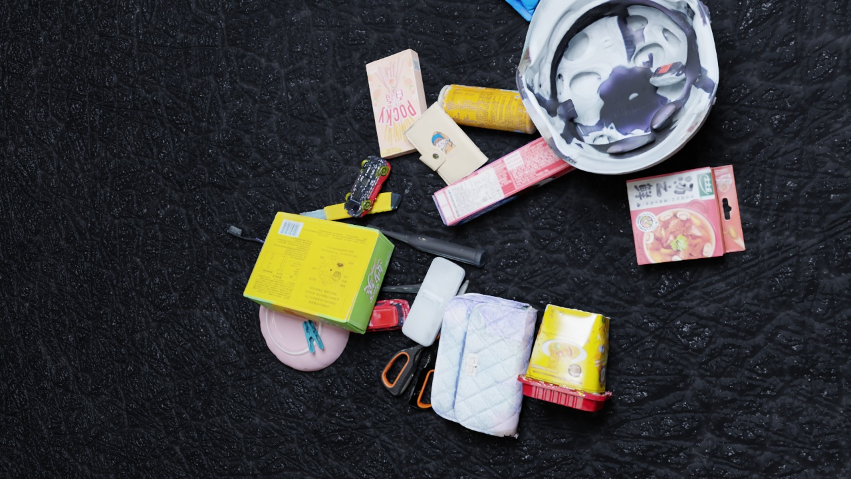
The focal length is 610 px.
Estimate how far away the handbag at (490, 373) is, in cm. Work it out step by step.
Opposite edges: (496, 297), (471, 430)
Actual size parallel to the image plane ~ 19.9 cm
Size in pixels = sqrt((496 - 471)**2 + (430 - 297)**2) = 135 px
Distance = focal length * actual size / size in pixels = 610 * 19.9 / 135 = 89.9 cm
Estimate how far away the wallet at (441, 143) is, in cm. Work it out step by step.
Opposite edges: (418, 118), (468, 174)
Actual size parallel to the image plane ~ 11.4 cm
Size in pixels = sqrt((468 - 418)**2 + (174 - 118)**2) = 75 px
Distance = focal length * actual size / size in pixels = 610 * 11.4 / 75 = 92.7 cm
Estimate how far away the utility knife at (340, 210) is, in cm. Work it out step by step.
Opposite edges: (300, 214), (401, 197)
Actual size parallel to the image plane ~ 17.2 cm
Size in pixels = sqrt((401 - 300)**2 + (214 - 197)**2) = 102 px
Distance = focal length * actual size / size in pixels = 610 * 17.2 / 102 = 102.9 cm
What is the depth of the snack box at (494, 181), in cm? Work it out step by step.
Opposite edges: (438, 211), (556, 155)
Actual size parallel to the image plane ~ 18.9 cm
Size in pixels = sqrt((556 - 438)**2 + (211 - 155)**2) = 131 px
Distance = focal length * actual size / size in pixels = 610 * 18.9 / 131 = 88.0 cm
